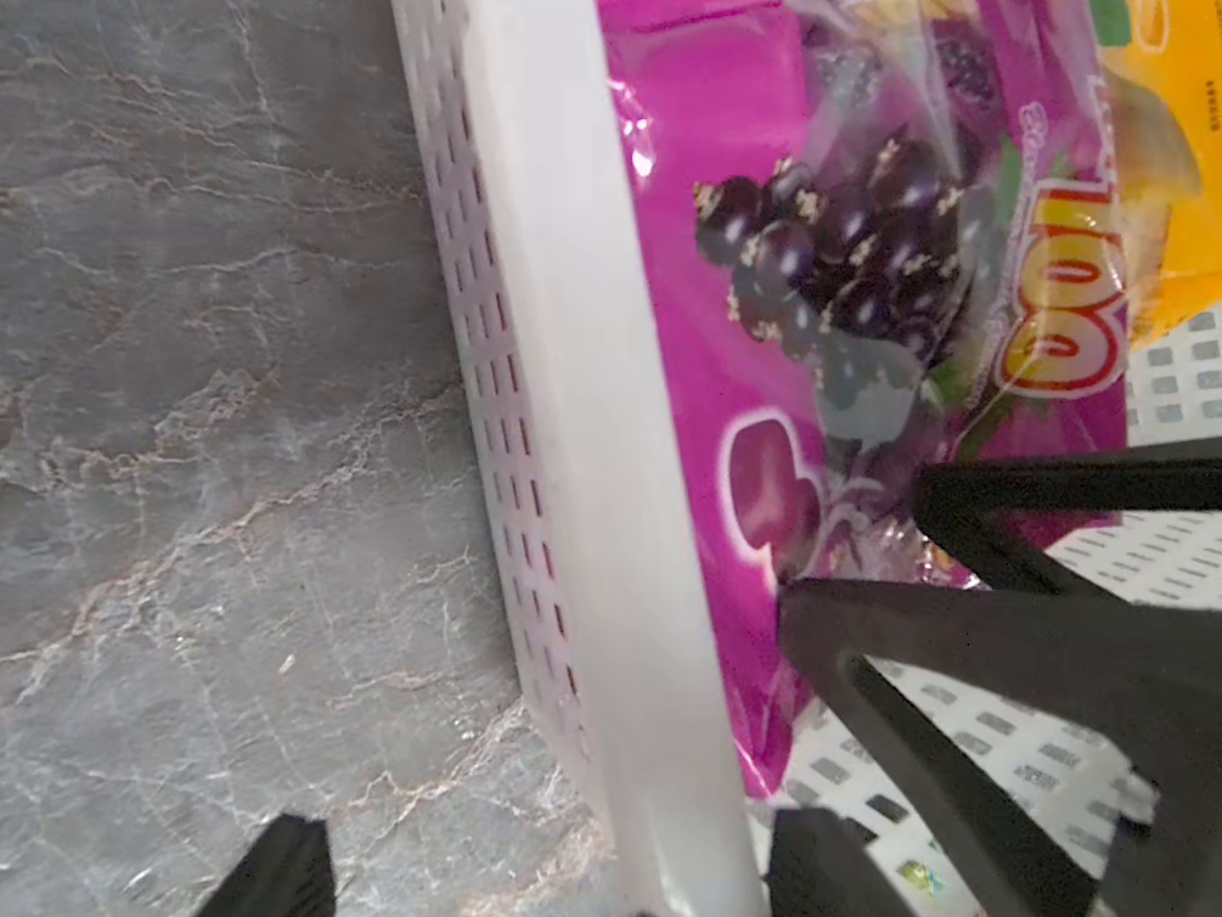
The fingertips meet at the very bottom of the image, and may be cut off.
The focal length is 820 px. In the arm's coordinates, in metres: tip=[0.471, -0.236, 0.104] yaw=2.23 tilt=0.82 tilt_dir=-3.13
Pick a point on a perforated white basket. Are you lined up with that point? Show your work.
Perforated white basket: at (531, 201)
Where the gripper would land, going straight down: (307, 724)
Error right in the image: about -0.008 m (measured parallel to the ground, though from here the point appears right of the landing spot)
Error up in the image: about 0.070 m
Image right, in the arm's axes = (cos(yaw), sin(yaw)) = (cos(2.23), sin(2.23)) = (-0.612, 0.790)
Image up, in the arm's axes = (-sin(yaw), cos(yaw)) = (-0.790, -0.612)
Move = error right * image right + error up * image up = -0.008 * (-0.612, 0.790) + 0.070 * (-0.790, -0.612) = (-0.050, -0.049) m
New position = tip + move = (0.471, -0.236) + (-0.050, -0.049) = (0.421, -0.285) m
Distance to move = sqrt((-0.050)^2 + (-0.049)^2) = 0.070 m
Lined up (within 0.02 m)? 0.070 >= 0.02, so no
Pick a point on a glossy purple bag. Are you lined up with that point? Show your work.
Glossy purple bag: at (747, 112)
Where the gripper would land, going straight down: (307, 724)
Error right in the image: about 0.051 m
Error up in the image: about 0.105 m
Image right, in the arm's axes = (cos(yaw), sin(yaw)) = (cos(2.23), sin(2.23)) = (-0.612, 0.790)
Image up, in the arm's axes = (-sin(yaw), cos(yaw)) = (-0.790, -0.612)
Move = error right * image right + error up * image up = 0.051 * (-0.612, 0.790) + 0.105 * (-0.790, -0.612) = (-0.114, -0.024) m
New position = tip + move = (0.471, -0.236) + (-0.114, -0.024) = (0.357, -0.260) m
Distance to move = sqrt((-0.114)^2 + (-0.024)^2) = 0.116 m
Lined up (within 0.02 m)? 0.116 >= 0.02, so no
